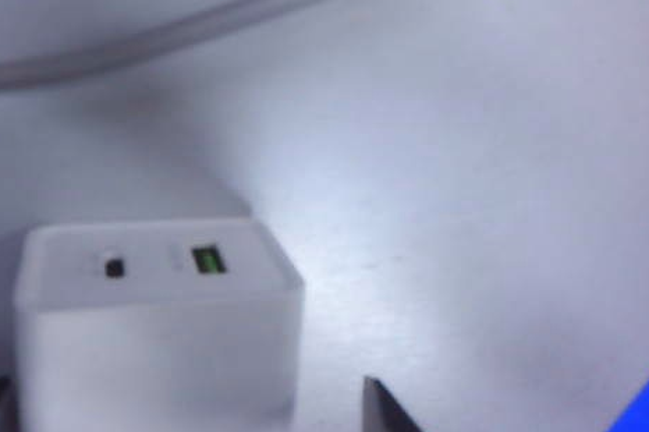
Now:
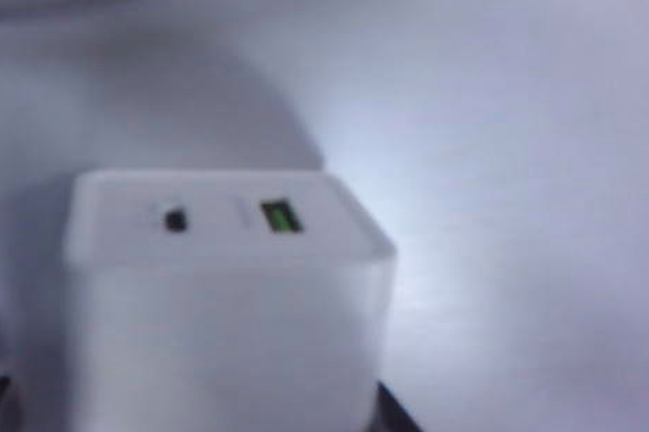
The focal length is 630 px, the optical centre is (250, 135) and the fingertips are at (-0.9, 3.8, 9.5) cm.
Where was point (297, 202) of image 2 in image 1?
[224, 247]
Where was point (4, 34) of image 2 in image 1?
out of view
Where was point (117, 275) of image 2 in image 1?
[61, 317]
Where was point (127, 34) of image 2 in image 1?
[84, 105]
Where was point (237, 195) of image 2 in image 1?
[171, 242]
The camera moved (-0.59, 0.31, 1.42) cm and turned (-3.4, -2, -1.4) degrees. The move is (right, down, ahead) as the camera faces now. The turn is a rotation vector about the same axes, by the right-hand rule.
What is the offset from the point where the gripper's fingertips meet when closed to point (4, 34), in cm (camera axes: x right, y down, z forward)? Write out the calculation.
Same point in image 1: out of view, so can't triangulate
Estimated depth: about 9.5 cm
Right of the camera = (x - centre x) * depth / focal length = (4 - 250) * 9.5 / 630 = -3.7 cm
Down from the camera = (y - centre y) * depth / focal length = (34 - 135) * 9.5 / 630 = -1.5 cm
Offset = (right, down, depth) - fingertips = (-3.7, -1.5, 9.5) - (-0.9, 3.8, 9.5) = (-2.8, -5.3, 0.0) cm
Between the fingers? no
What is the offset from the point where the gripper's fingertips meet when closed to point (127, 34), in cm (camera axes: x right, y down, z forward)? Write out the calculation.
Same point in image 1: (84, 105)
Lens distortion: small
Without the rotation = (84, 105) rotated by (3.4, 2, 1.4) degrees = (108, 64)
Disparity in y = 64 - 34 = 30 px
Pixels from centre = 64 - 135 = -71 px
Depth = (focal length * move down - pixels from centre * move ahead) / disparity = (630 * 0.31 - (-71) * 1.42) / 30 = (195.3 - (-100.82)) / 30 = 296.12 / 30 = 9.9 cm
Right of the camera = (x - centre x) * depth / focal length = (127 - 250) * 9.9 / 630 = -1.9 cm
Down from the camera = (y - centre y) * depth / focal length = (34 - 135) * 9.9 / 630 = -1.6 cm
Offset = (right, down, depth) - fingertips = (-1.9, -1.6, 9.9) - (-0.9, 3.8, 9.5) = (-1.0, -5.4, 0.4) cm
Between the fingers? no
